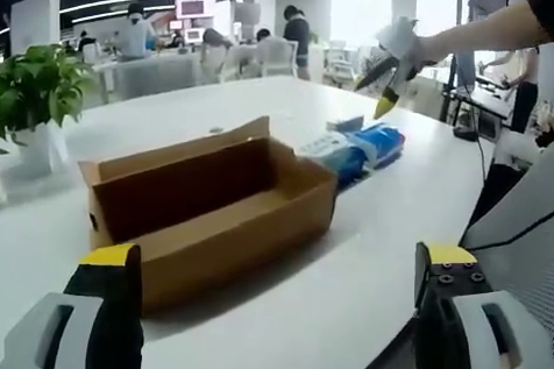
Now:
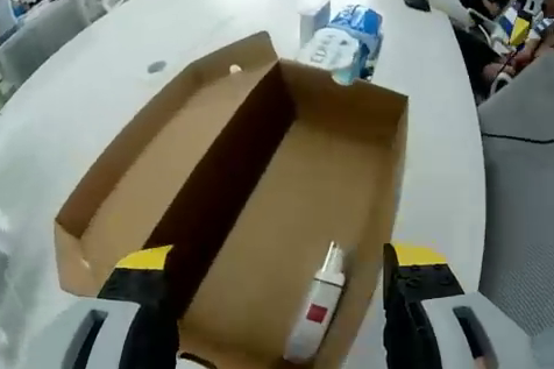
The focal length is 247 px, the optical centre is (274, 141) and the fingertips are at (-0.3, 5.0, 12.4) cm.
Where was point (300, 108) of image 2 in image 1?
[279, 180]
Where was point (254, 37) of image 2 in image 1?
[261, 119]
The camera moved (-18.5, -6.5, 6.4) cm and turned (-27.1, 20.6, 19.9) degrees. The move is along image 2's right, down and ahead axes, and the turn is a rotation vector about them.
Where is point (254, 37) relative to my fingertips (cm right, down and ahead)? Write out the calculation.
Match in image 1: (261, 119)
Lens distortion: small
Without the rotation = (261, 119) rotated by (27.1, -20.6, -19.9) degrees = (121, 4)
Parallax in x = 121 − 254 = -133 px
Pixels from centre = 121 − 274 = -153 px
Depth = (focal length × move right − pixels from centre × move ahead) / parallax = (247 × (-18.5) − (-153) × 6.4) / (-133) = (-4569.5 − (-979.2)) / (-133) = -3590.3 / (-133) = 27.0 cm
Right of the camera ≈ -2.4 cm
Down from the camera ≈ -12.1 cm
From the fingertips = (right, down, depth) − fingertips = (-2.4, -12.1, 27.0) − (-0.3, 5.0, 12.4) = (-2.1, -17.1, 14.6) cm
Between the fingers? no
